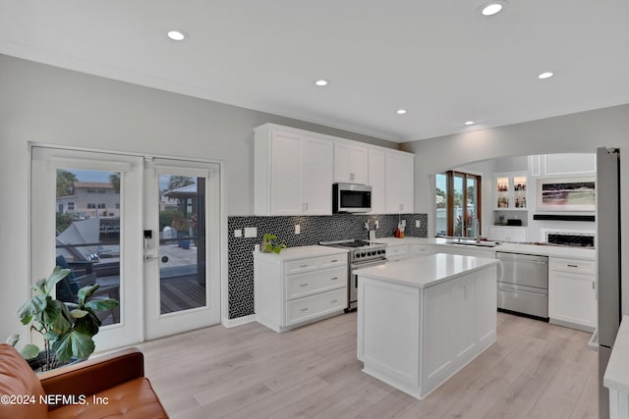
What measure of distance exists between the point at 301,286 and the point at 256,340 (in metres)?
0.77

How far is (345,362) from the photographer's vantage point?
9.80 feet

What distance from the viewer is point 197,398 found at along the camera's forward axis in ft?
8.02

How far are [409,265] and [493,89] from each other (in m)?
2.15

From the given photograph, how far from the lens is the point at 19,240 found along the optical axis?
267 cm

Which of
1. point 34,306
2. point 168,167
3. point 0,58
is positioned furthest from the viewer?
point 168,167

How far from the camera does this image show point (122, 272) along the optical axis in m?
3.25

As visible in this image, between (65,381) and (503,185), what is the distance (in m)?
8.90

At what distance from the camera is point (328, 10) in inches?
83.0

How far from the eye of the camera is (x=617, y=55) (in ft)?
8.83

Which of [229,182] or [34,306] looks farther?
[229,182]

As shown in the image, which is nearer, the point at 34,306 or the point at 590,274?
the point at 34,306

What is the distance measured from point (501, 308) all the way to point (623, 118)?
8.85ft

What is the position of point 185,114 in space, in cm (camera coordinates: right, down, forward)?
(-141, -104, 353)

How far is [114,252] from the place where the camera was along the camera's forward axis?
322cm

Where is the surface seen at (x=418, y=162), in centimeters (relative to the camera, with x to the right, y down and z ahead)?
(187, -85, 587)

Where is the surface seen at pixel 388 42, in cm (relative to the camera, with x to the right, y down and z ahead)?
(58, -130, 253)

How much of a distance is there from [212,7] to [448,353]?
311 cm

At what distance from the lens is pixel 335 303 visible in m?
4.16

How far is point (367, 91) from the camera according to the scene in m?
3.63

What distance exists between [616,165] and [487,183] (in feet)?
22.8

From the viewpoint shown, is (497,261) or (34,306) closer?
(34,306)

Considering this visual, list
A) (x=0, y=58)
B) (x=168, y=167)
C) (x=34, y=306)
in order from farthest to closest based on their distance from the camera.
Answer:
(x=168, y=167)
(x=0, y=58)
(x=34, y=306)
